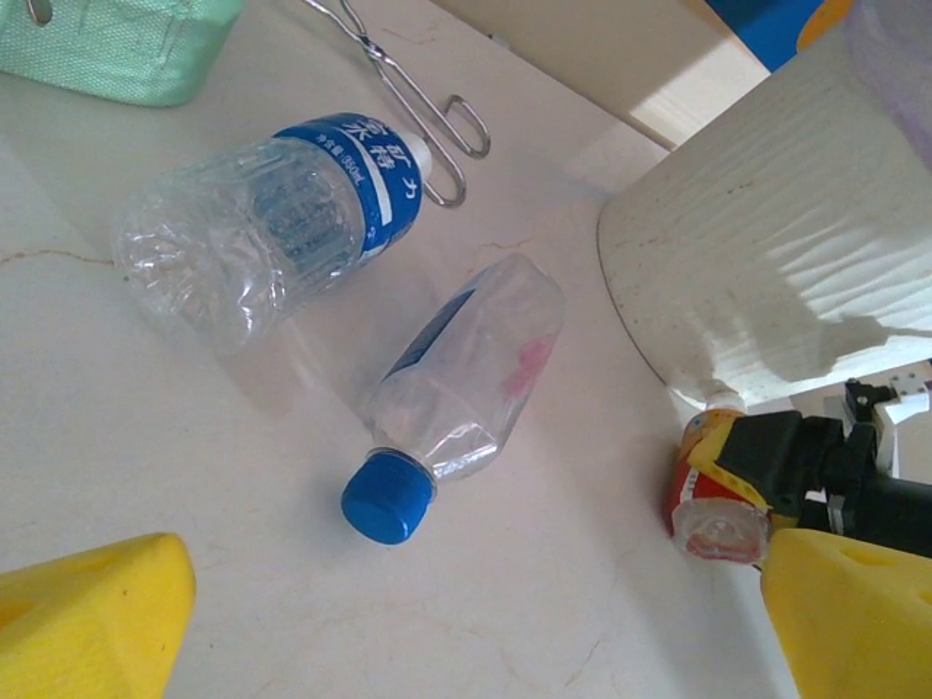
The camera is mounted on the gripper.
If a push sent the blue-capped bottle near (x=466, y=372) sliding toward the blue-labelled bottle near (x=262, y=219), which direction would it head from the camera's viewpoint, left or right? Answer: left
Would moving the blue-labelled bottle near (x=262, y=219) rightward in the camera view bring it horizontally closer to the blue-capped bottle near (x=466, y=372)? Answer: yes
